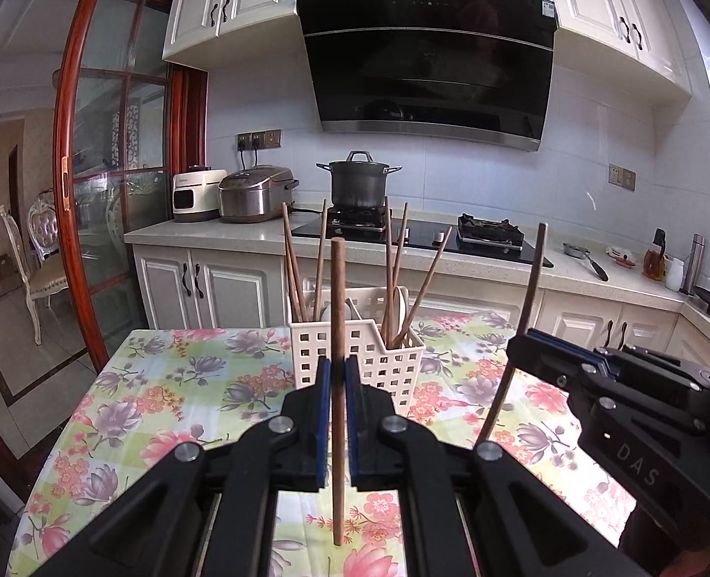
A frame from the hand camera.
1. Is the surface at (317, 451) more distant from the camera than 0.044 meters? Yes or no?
Yes.
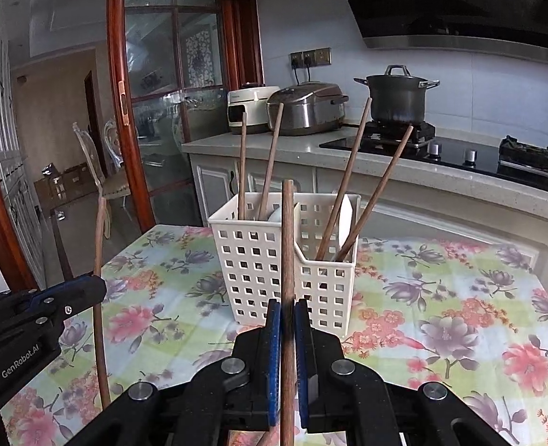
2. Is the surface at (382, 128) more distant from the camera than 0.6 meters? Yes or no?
Yes.
